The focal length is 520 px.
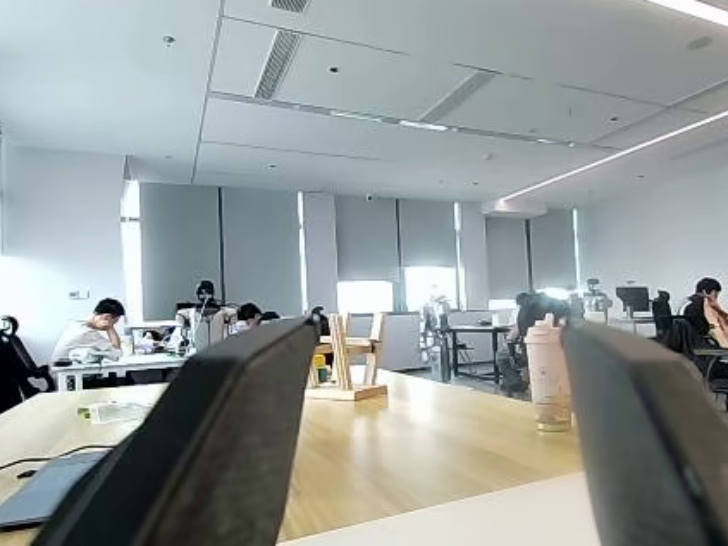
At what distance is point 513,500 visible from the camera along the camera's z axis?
48.9cm

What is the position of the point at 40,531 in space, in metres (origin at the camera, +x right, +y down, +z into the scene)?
(-0.033, 0.026, 0.057)

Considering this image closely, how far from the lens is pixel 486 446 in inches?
27.90

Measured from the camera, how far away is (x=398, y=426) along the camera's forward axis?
83.9 cm

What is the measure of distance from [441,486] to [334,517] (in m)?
0.123

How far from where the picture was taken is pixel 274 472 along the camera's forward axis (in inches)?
3.13

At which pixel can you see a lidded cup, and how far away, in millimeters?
(548,372), 734 millimeters

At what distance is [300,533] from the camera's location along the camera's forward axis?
1.584ft

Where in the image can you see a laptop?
(45, 491)

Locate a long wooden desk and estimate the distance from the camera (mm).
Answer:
[427, 452], 693 mm

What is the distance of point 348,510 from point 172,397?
0.501 metres

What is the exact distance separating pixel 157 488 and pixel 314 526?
1.599 ft

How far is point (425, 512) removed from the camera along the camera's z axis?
47.8 cm

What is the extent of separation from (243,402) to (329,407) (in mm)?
952

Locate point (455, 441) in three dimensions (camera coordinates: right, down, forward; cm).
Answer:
(13.2, 24.4, 73.8)

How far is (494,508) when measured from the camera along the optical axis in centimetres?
47.2

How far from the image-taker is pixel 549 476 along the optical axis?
0.567m
